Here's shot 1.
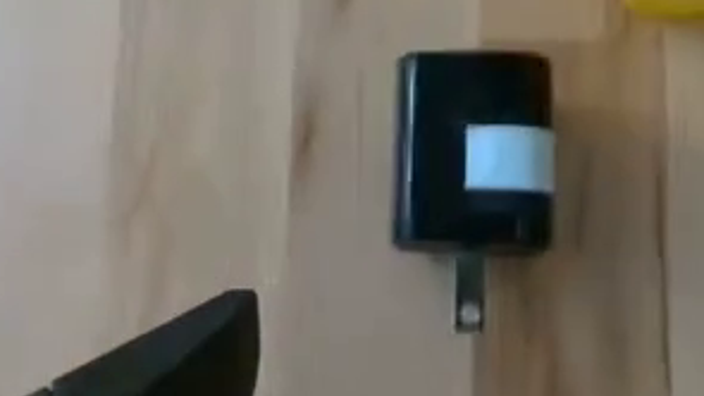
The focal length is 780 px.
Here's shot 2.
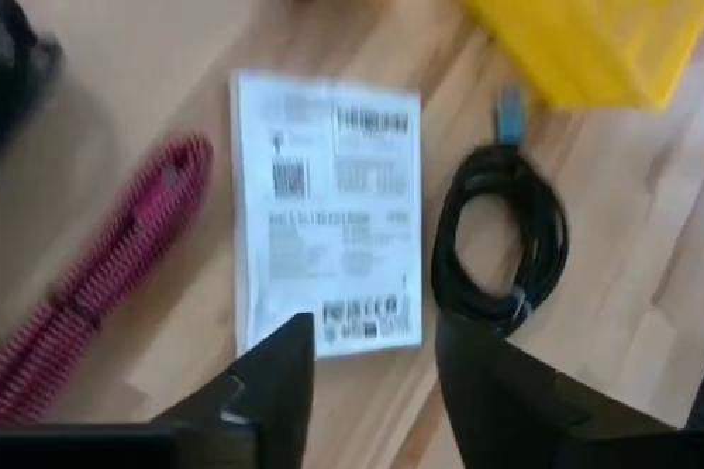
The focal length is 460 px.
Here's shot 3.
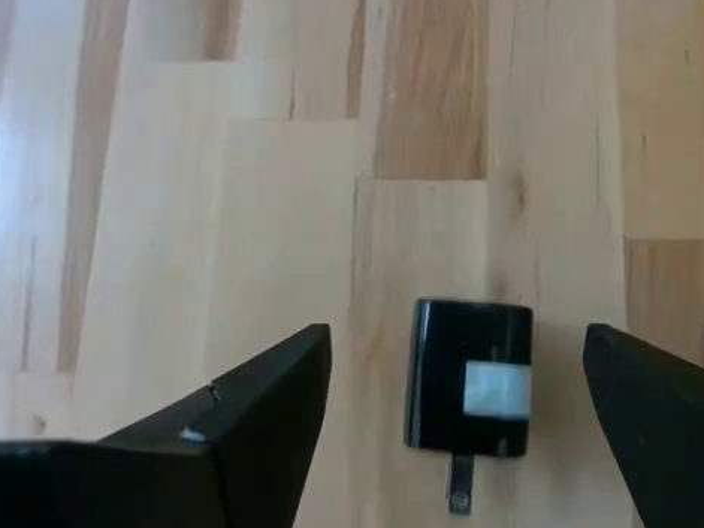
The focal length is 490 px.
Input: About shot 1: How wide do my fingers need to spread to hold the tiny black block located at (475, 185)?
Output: 31 mm.
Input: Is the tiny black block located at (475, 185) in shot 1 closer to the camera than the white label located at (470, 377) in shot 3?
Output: Nope.
